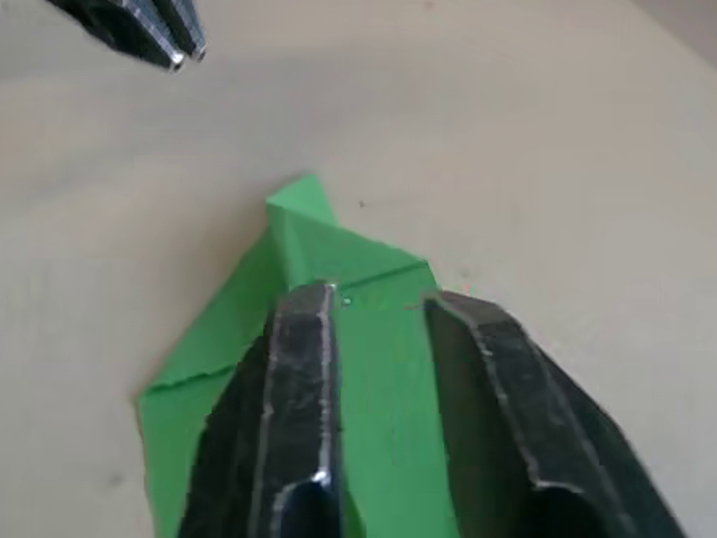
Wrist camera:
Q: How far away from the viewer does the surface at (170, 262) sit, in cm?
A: ~19.3 centimetres.
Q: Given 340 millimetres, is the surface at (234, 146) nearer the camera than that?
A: Yes.
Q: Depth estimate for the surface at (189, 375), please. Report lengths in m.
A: ~0.171 metres.
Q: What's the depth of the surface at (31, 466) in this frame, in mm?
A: ~154 millimetres.
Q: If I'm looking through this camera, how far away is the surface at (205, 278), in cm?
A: ~19.0 centimetres.
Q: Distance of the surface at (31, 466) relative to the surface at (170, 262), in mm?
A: ~67 millimetres.
